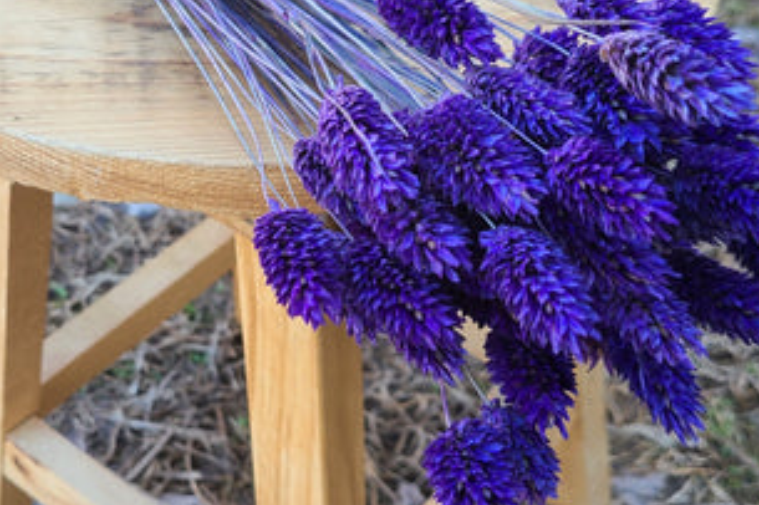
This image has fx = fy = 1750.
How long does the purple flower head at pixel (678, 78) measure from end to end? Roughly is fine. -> Around 2 inches, longest side.
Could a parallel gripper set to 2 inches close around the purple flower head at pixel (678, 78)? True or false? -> True
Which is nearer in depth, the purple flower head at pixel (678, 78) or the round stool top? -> The purple flower head is the nearer one.
